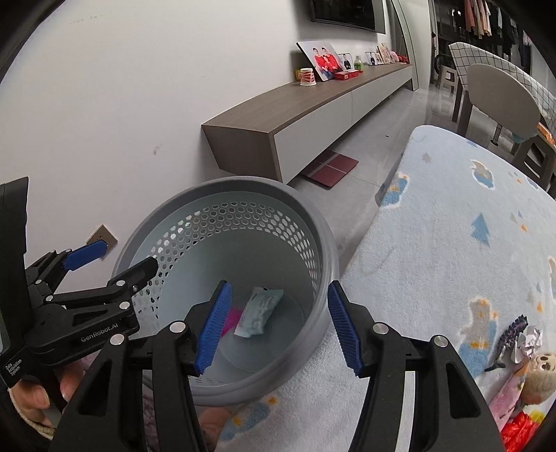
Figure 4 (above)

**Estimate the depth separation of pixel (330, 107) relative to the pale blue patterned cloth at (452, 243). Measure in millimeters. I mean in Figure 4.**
482 millimeters

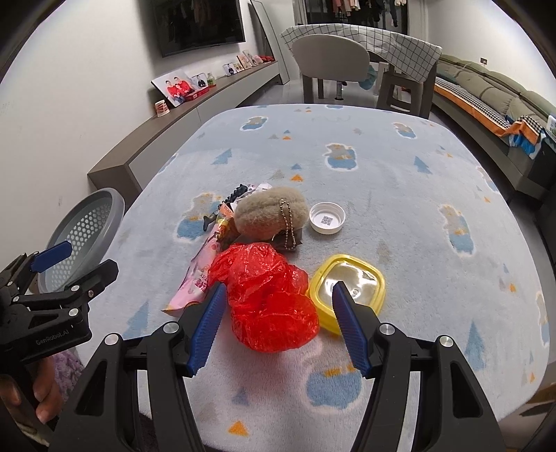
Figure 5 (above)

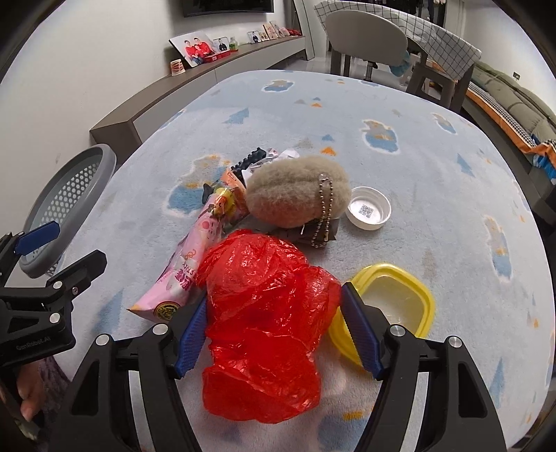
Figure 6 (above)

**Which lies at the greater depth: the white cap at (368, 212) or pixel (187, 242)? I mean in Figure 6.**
The white cap at (368, 212)

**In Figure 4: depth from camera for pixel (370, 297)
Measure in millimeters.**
169 millimeters

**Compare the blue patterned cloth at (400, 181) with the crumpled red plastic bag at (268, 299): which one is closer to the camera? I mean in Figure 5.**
The crumpled red plastic bag

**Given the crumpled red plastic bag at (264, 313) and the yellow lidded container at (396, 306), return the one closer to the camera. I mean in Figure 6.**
The crumpled red plastic bag

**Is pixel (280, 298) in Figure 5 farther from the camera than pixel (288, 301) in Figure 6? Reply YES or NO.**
YES

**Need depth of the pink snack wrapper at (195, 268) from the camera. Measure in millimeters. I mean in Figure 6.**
124 millimeters

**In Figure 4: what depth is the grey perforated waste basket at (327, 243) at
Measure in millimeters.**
186 millimeters

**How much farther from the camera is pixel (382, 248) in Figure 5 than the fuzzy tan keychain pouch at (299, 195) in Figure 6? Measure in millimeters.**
95 millimeters

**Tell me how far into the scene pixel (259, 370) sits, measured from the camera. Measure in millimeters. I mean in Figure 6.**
75 millimeters

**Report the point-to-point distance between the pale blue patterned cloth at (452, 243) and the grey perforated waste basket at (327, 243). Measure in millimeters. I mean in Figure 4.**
151 millimeters

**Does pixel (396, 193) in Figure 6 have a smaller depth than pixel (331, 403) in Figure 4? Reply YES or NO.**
NO

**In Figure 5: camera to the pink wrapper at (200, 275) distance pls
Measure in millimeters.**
184 millimeters

